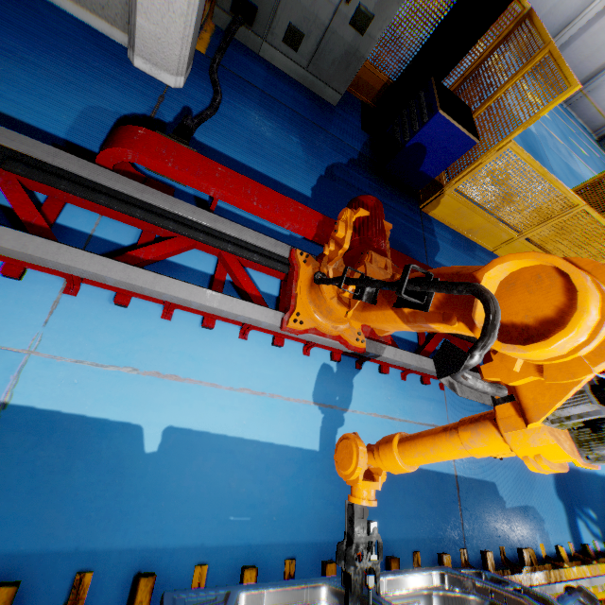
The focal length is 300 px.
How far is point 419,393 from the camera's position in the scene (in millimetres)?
3525

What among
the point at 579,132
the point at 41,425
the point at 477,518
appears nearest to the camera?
the point at 41,425

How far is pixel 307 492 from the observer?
247 cm

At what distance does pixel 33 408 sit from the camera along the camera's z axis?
184 centimetres

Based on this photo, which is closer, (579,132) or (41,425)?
(41,425)

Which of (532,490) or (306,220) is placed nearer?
(306,220)

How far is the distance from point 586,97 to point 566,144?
8614 mm

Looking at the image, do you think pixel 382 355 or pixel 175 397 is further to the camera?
pixel 382 355

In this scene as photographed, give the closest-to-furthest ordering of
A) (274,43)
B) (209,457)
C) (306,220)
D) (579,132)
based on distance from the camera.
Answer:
1. (209,457)
2. (306,220)
3. (274,43)
4. (579,132)

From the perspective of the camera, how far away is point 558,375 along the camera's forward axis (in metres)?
0.90

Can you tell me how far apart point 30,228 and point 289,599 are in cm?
276

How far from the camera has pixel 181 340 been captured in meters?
2.42

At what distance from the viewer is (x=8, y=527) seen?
5.32 feet

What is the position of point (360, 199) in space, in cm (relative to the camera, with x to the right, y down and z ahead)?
(44, -78, 230)

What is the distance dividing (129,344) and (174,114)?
253cm

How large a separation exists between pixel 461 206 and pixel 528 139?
31.5ft

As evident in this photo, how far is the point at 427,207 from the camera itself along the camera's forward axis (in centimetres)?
510

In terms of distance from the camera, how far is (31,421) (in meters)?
1.82

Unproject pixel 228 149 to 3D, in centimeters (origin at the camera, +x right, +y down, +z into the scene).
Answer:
(-85, -174, 345)

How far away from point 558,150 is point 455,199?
43.2 ft

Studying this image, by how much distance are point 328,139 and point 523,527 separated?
565 cm

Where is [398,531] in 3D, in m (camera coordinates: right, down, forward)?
(0.87, 2.08, 2.75)

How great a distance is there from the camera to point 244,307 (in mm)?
2373
